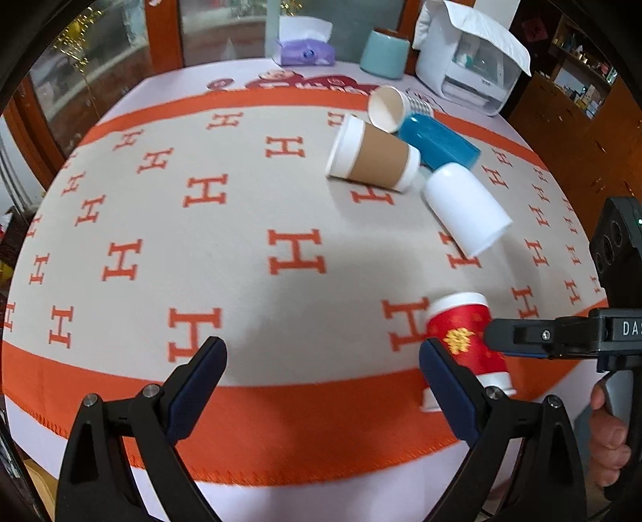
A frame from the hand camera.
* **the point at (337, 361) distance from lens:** 0.172 metres.
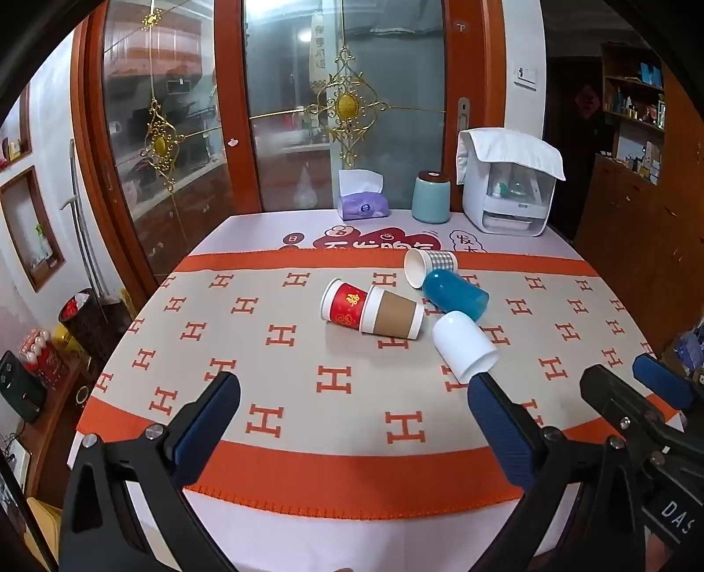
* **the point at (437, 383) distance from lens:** 0.341 metres.
